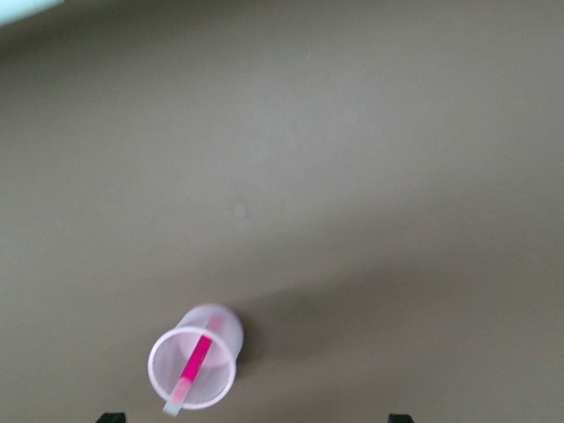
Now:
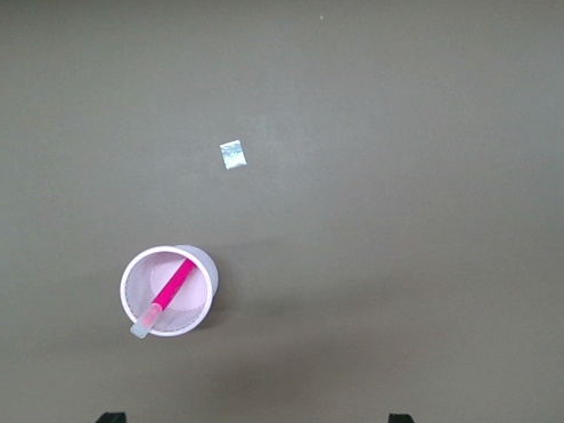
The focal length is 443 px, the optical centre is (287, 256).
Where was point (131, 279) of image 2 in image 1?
[157, 359]
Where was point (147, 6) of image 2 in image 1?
[132, 77]
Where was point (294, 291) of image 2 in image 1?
[319, 334]
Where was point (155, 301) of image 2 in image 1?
[183, 375]
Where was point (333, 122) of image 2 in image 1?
[336, 162]
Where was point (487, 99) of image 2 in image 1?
[499, 110]
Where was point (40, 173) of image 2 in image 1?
[62, 256]
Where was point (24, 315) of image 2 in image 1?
[73, 385]
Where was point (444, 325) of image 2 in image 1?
[477, 348]
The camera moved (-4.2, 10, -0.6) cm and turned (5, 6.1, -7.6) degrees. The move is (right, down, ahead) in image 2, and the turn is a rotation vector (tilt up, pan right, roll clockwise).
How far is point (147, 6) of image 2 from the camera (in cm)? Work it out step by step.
In image 1: (132, 77)
Lens distortion: small
Without the rotation = (132, 77) rotated by (-5, -6.1, 7.6) degrees = (106, 92)
Shift in y = 92 - 6 = 86 px
Pixels from centre = 92 - 256 = -164 px
Depth = (focal length × move down - pixels from centre × move ahead) / shift = (443 × 10 - (-164) × (-0.6)) / 86 = (4430 - 98.4) / 86 = 4331.6 / 86 = 50.4 cm
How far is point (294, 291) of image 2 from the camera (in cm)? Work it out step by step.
In image 1: (319, 334)
Lens distortion: small
Without the rotation = (319, 334) rotated by (-5, -6.1, 7.6) degrees = (259, 375)
Shift in y = 375 - 291 = 84 px
Pixels from centre = 375 - 256 = 119 px
Depth = (focal length × move down - pixels from centre × move ahead) / shift = (443 × 10 - 119 × (-0.6)) / 84 = (4430 - (-71.4)) / 84 = 4501.4 / 84 = 53.6 cm
